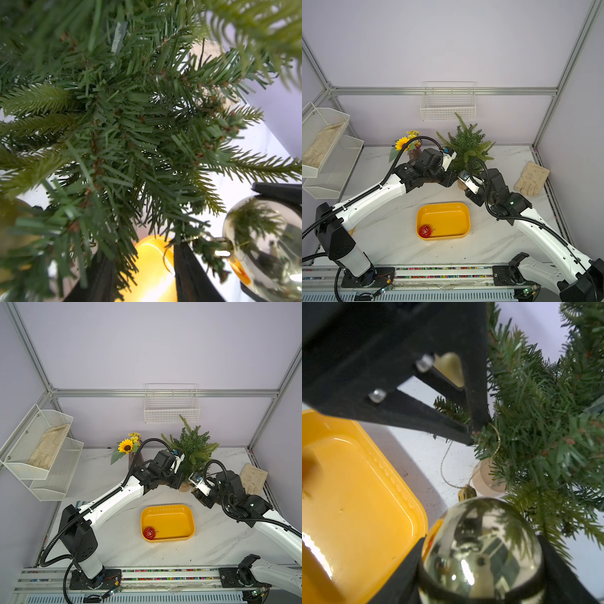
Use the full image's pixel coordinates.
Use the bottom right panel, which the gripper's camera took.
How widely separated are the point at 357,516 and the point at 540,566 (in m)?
0.29

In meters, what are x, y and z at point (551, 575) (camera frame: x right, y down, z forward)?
(0.039, 0.045, 0.061)

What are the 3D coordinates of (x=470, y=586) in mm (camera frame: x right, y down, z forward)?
(7, 43, 59)

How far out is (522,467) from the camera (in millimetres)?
113

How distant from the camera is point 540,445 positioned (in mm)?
106

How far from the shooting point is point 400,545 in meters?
0.28

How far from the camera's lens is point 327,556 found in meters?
0.27

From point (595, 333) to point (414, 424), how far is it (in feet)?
0.43

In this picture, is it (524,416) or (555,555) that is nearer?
(555,555)

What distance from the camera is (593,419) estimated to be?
77mm

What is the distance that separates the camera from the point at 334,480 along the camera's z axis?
0.30 m

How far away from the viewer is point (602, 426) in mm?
75

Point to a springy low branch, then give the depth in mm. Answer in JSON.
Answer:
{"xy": [484, 443], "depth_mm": 106}

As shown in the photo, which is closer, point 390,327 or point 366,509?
point 390,327

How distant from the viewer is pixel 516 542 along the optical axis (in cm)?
6.8

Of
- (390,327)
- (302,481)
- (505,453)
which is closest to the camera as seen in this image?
(390,327)

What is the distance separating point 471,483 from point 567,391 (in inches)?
9.57
